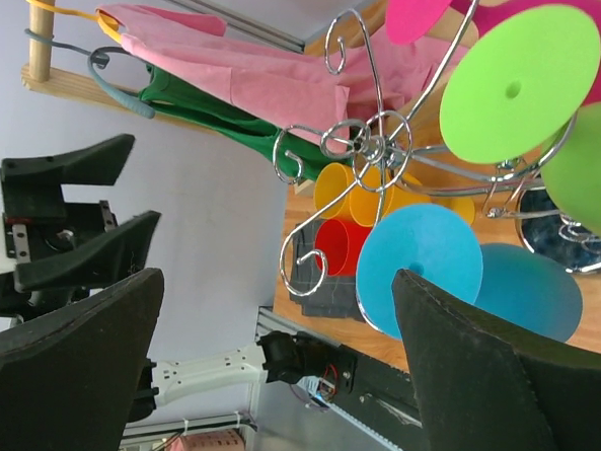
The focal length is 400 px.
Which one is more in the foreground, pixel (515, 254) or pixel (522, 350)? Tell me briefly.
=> Pixel (522, 350), by the look of it.
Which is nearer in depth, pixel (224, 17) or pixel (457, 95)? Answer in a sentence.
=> Pixel (457, 95) sits closer.
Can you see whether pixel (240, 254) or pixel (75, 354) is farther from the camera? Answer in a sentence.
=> Pixel (240, 254) is more distant.
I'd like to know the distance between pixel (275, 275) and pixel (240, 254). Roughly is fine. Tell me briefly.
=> Just about 120 millimeters.
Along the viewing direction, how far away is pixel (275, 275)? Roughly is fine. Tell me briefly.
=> Maybe 1095 millimeters.
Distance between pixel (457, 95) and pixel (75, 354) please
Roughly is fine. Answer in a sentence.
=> They're about 207 millimeters apart.
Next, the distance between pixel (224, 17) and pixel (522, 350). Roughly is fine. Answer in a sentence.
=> I'd say 1081 millimeters.
